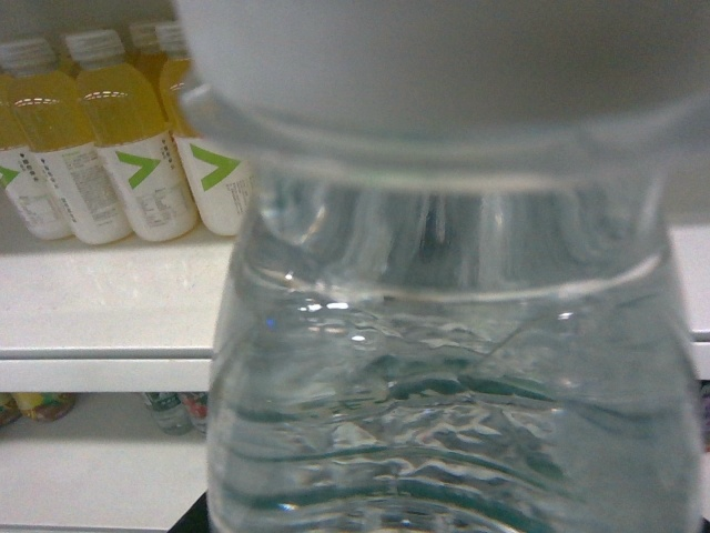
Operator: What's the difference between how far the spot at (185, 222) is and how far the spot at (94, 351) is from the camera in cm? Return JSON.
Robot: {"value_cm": 11.4}
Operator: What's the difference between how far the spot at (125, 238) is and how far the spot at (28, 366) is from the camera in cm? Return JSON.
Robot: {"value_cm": 12.4}
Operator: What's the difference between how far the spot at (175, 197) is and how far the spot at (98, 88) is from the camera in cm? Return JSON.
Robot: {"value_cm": 5.5}
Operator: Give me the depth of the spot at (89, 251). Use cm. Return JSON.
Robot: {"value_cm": 43.8}
